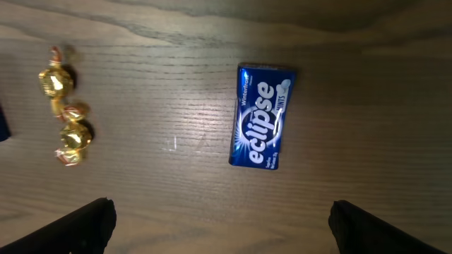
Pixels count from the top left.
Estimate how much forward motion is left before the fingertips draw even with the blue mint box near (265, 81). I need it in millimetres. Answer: 77mm
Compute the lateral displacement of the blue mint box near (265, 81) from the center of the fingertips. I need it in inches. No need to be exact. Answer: right 1in
